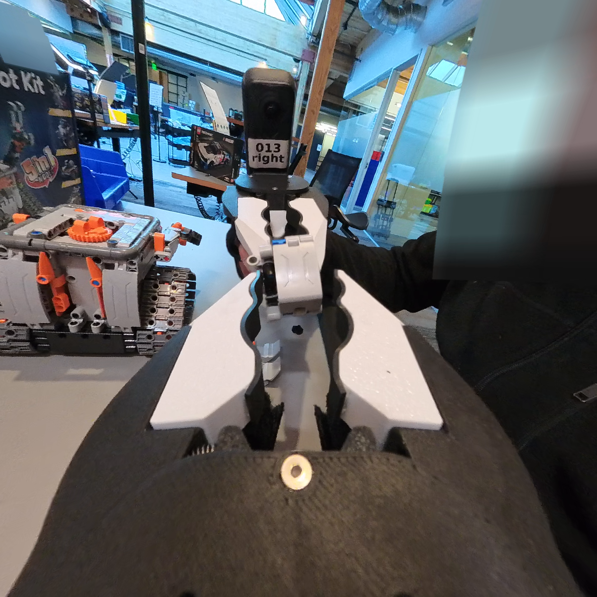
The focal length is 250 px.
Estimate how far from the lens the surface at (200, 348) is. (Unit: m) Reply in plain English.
It's 0.082 m away.
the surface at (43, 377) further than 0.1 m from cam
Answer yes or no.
Yes
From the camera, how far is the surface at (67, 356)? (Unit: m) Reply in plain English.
Looks like 0.235 m.
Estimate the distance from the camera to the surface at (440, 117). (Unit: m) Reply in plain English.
It's 3.589 m away.
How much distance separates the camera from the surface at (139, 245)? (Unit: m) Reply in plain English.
Its depth is about 0.208 m.
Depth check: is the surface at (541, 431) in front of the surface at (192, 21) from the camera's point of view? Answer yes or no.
Yes
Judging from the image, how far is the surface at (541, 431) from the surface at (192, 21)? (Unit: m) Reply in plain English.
Around 7.622 m.
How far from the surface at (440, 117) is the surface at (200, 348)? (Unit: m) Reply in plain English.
approx 4.831 m
